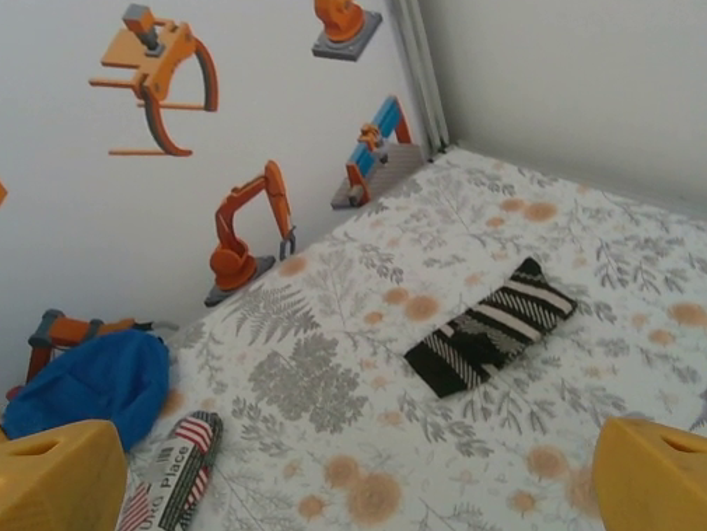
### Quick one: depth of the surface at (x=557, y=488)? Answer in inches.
around 16.7 in

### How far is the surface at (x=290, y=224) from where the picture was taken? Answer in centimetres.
around 85.3 cm

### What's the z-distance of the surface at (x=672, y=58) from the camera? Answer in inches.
around 22.6 in

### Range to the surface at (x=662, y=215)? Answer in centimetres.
around 61.1 cm

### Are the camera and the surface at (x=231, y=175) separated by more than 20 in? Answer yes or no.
yes

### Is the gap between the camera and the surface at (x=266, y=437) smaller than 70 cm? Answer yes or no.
yes

